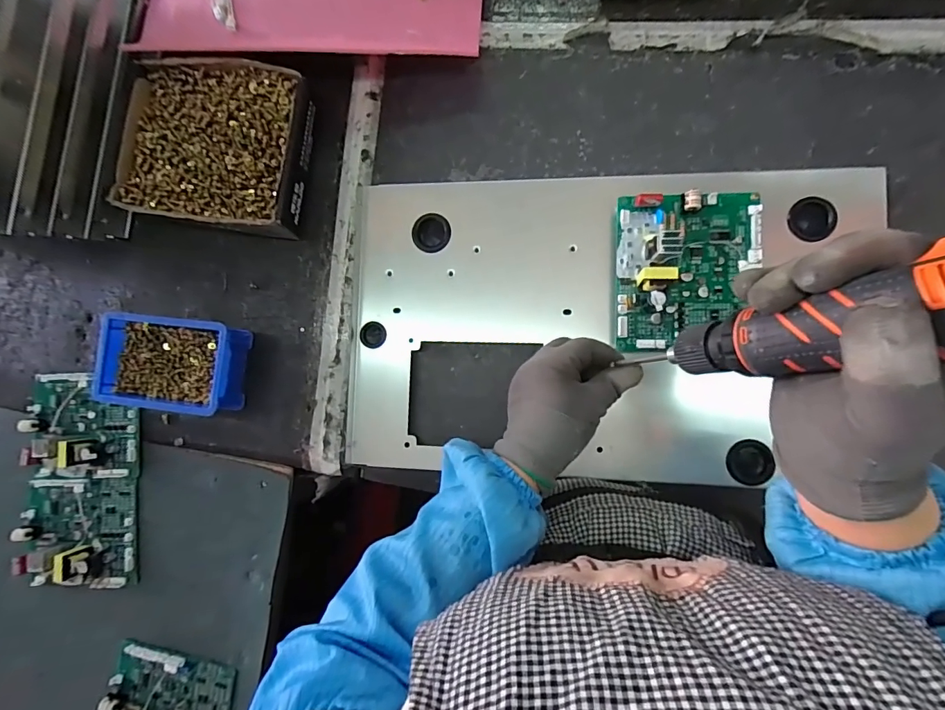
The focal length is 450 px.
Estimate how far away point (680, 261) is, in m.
0.390
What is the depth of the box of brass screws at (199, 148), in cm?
50.4
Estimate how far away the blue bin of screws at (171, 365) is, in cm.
50.0
